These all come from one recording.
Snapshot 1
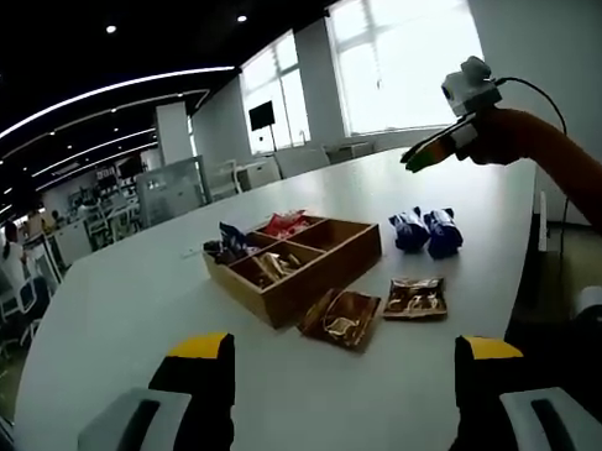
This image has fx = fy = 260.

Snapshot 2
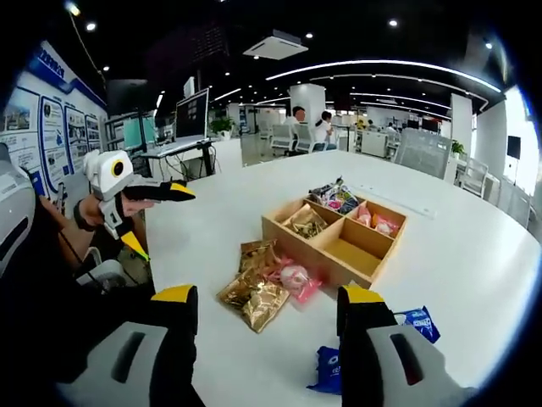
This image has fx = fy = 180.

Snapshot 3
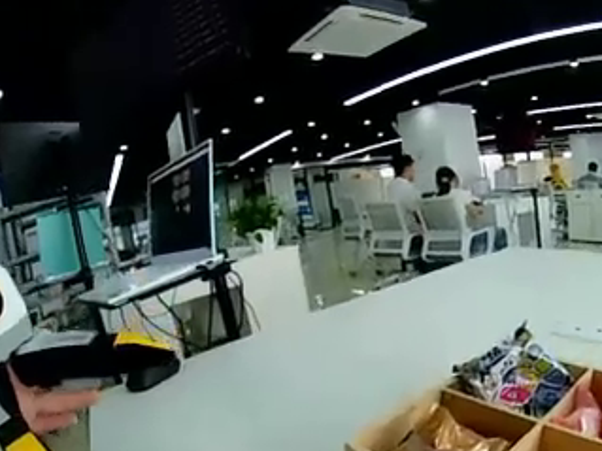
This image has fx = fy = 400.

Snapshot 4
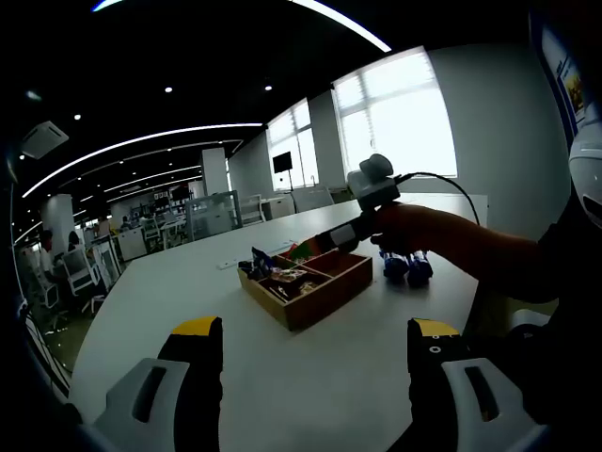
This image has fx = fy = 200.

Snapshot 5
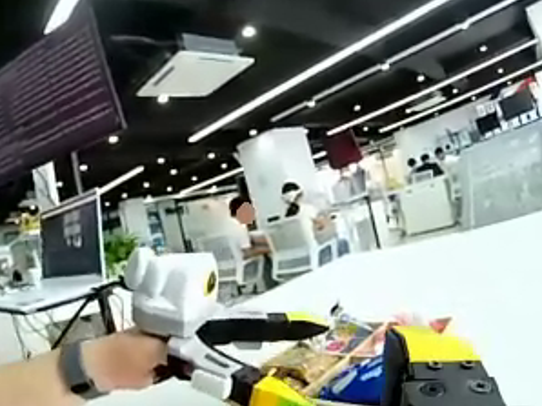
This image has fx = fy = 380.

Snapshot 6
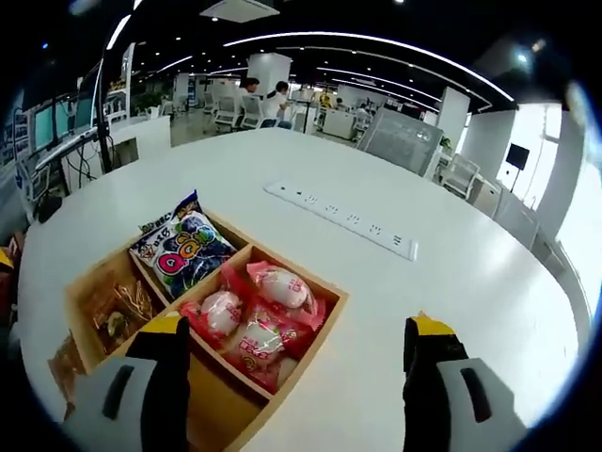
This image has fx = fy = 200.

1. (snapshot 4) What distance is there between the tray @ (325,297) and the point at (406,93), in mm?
2696 mm.
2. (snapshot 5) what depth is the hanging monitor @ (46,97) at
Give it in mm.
910 mm.
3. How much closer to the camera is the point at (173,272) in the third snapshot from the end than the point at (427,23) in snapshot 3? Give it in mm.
2906 mm.
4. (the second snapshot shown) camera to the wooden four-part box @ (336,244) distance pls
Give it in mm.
283 mm.
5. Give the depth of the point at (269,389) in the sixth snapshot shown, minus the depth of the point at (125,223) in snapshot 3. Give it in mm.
-5442 mm.
